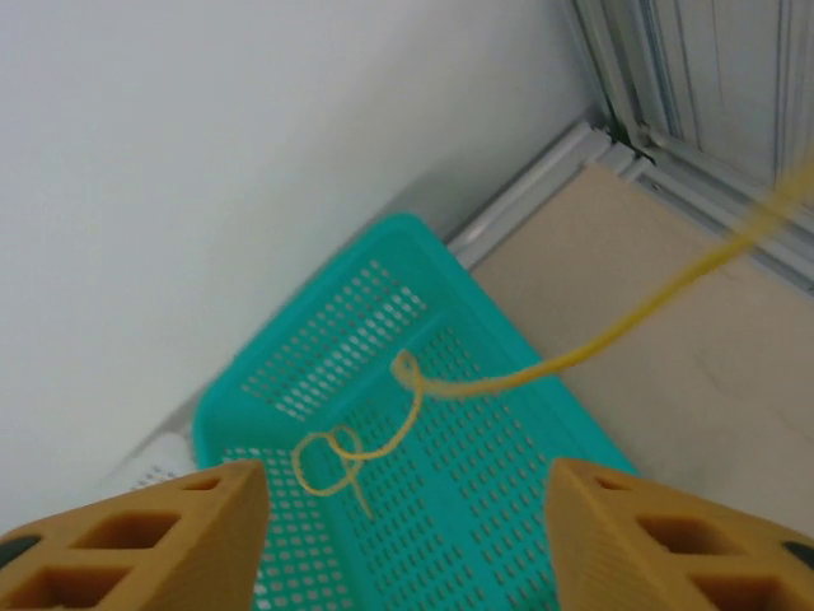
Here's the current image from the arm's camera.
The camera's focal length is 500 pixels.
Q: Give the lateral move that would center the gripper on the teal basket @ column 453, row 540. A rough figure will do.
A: right by 33 mm
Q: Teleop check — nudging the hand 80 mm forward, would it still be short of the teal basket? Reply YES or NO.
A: YES
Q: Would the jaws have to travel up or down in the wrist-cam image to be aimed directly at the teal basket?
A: down
